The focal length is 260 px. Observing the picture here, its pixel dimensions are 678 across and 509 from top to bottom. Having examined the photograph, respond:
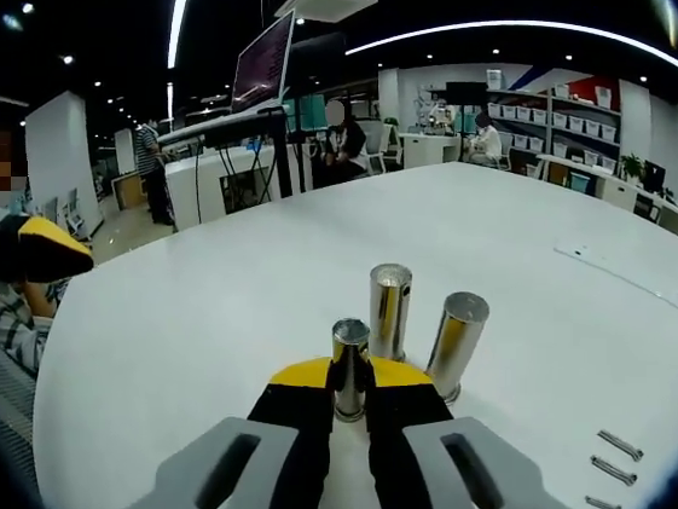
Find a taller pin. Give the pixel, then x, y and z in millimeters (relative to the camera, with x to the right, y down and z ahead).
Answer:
(392,306), at (25, 24, 115)

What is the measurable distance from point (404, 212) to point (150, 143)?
10.354 feet

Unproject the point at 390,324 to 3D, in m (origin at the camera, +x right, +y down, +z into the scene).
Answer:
(0.025, 0.034, 0.121)

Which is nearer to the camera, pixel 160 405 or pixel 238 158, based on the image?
pixel 160 405

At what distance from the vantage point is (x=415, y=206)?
15.70 inches

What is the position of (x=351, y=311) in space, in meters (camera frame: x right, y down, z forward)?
(0.009, 0.043, 0.188)

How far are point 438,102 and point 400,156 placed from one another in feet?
8.19

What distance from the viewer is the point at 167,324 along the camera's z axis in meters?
0.17

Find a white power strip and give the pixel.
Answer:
(623, 275)

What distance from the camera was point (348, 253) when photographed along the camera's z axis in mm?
271

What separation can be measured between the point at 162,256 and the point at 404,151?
11.152 feet

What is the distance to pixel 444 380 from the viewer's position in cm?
10.6

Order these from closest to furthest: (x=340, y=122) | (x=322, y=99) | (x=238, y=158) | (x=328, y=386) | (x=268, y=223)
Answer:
1. (x=328, y=386)
2. (x=268, y=223)
3. (x=322, y=99)
4. (x=238, y=158)
5. (x=340, y=122)

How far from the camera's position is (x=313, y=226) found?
0.34 m

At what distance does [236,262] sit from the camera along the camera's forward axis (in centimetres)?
26.2

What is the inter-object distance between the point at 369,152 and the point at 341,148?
35.4 cm

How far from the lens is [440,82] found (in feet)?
14.02

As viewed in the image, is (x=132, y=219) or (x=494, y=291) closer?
(x=494, y=291)

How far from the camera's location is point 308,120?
1536 mm
